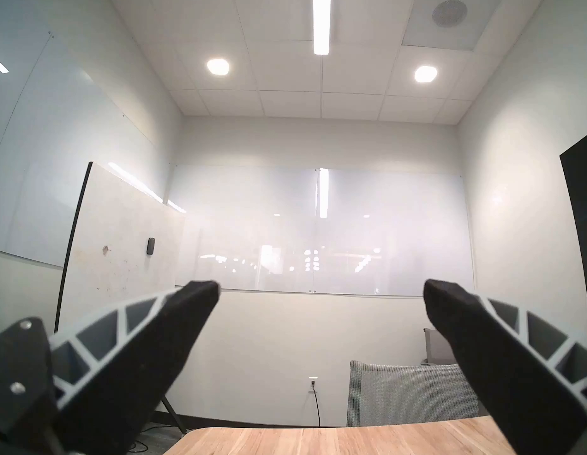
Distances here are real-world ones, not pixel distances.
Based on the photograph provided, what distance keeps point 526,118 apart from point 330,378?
2.56m

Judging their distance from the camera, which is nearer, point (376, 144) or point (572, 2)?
point (572, 2)

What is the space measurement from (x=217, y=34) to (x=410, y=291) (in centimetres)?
272.3

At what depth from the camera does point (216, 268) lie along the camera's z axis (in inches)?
115.52

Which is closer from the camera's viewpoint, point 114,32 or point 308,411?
point 114,32

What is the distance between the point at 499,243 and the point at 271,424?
7.912 ft

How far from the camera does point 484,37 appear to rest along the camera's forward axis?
195.2 centimetres

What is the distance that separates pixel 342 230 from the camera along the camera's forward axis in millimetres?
2922

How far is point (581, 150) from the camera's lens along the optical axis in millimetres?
1249

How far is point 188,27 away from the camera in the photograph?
7.166 ft

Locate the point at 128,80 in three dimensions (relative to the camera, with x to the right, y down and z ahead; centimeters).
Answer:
(-133.9, -115.2, 231.6)

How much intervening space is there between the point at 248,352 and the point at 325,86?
2494 millimetres

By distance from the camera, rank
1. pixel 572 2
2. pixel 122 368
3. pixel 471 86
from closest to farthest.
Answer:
1. pixel 122 368
2. pixel 572 2
3. pixel 471 86

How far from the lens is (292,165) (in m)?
3.14

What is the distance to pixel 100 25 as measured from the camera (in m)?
1.88

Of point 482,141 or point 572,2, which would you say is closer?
point 572,2

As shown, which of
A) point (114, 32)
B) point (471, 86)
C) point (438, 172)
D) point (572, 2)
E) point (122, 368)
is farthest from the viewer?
point (438, 172)

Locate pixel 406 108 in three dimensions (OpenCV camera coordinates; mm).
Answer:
(1140, -1204, 2935)

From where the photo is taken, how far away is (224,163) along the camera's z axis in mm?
3201

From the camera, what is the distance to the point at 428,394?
1.03 metres

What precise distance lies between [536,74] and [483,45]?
0.53m

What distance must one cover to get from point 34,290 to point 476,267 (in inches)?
129.82

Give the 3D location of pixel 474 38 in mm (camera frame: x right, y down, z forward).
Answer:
(1366, -1431, 1993)
